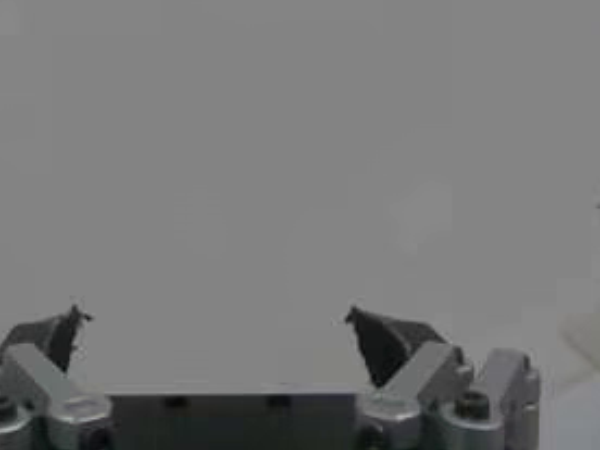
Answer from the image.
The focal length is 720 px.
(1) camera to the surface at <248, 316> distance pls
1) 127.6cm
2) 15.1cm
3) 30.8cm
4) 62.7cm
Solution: 4)
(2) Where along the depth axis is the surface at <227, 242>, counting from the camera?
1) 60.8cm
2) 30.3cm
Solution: 1)
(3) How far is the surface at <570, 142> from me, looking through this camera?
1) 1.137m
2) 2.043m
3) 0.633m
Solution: 3)
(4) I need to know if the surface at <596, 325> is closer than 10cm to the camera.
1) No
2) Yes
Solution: 1)
